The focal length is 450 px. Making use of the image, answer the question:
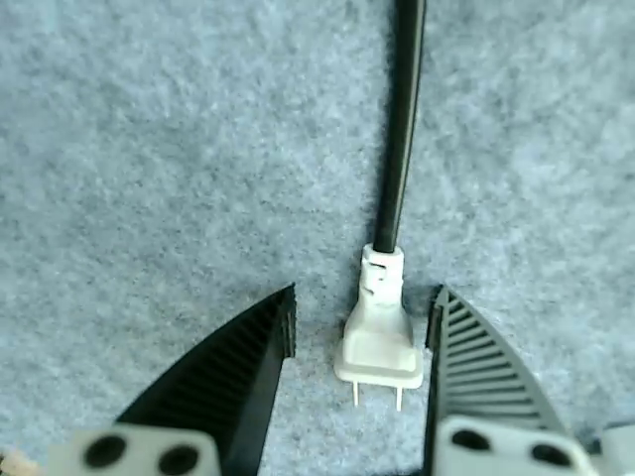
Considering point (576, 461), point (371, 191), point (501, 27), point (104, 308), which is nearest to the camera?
point (576, 461)

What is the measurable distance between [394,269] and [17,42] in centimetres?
11.3

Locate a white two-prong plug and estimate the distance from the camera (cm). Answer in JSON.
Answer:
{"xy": [381, 337], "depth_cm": 13.8}

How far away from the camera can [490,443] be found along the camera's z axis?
74 mm

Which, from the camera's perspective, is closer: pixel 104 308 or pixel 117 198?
pixel 117 198

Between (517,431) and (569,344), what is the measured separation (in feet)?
0.253

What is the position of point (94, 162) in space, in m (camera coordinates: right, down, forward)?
(-0.062, -0.022, 0.125)

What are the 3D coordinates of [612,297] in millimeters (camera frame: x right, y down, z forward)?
(85, 16, 130)

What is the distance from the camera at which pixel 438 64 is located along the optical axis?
0.103 metres

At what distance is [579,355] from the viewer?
0.142 m

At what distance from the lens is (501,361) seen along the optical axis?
0.097 meters

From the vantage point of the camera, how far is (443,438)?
74 millimetres

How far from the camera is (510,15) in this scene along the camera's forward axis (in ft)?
0.318

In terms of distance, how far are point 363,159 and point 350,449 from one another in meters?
0.120

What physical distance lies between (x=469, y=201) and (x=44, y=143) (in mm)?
117

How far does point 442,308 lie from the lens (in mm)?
117

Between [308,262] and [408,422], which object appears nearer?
[308,262]

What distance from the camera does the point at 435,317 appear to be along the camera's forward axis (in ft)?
0.386

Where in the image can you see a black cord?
[401,128]
